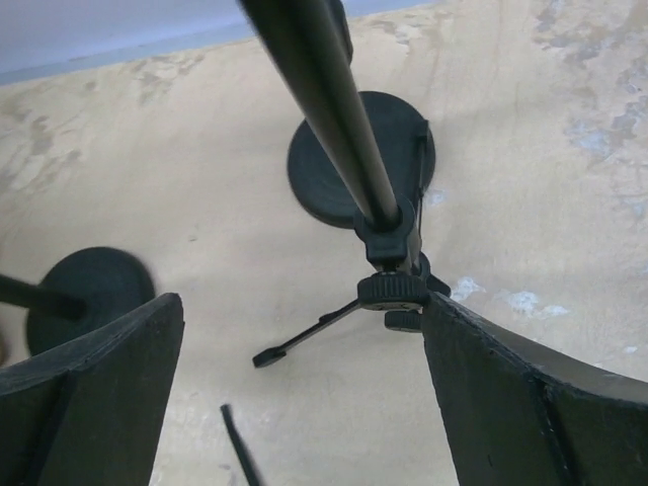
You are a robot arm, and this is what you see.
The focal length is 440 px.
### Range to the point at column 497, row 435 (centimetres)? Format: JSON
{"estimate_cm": 9.1}

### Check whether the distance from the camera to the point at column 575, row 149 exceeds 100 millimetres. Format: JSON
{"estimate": true}

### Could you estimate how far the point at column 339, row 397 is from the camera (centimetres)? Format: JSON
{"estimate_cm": 27.9}

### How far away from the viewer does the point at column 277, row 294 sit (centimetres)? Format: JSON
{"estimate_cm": 31.2}

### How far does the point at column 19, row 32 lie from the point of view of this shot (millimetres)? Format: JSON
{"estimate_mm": 437}

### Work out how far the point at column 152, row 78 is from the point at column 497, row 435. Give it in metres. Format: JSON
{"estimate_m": 0.429}

